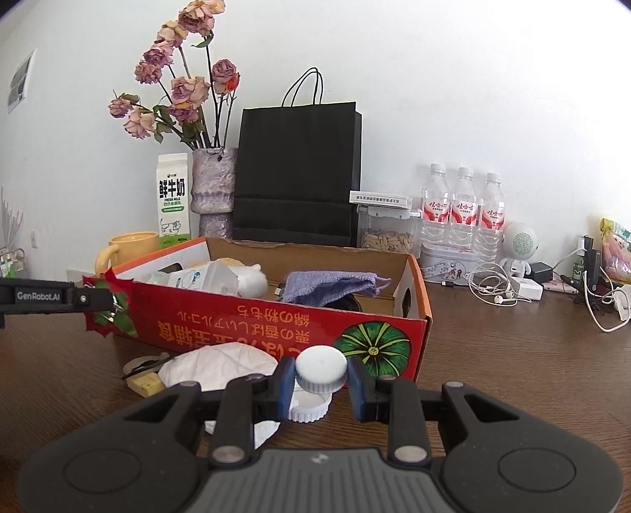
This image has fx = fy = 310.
**Question:** Between the surface at 97,236 and the surface at 367,298, what's closest to the camera? Tell me briefly.
**Answer:** Pretty sure it's the surface at 367,298.

**Question:** How far is the surface at 536,123 from me, looking through this camera? Tell me briefly.
**Answer:** It's 53.4 cm away.

**Question:** Which is the more distant of the surface at 332,106 and the surface at 408,377? Tell me briefly.
**Answer:** The surface at 332,106 is further.

**Question:** The surface at 365,282: less than 20 cm from camera?
**Answer:** no

**Question:** How far away does the surface at 499,234 sit from the point where this was shot? Tell me briefly.
**Answer:** About 57.1 cm from the camera.

**Question:** Determine the distance from the surface at 408,377 to the surface at 332,106. Tell me briefly.
**Answer:** Close to 50.9 cm.

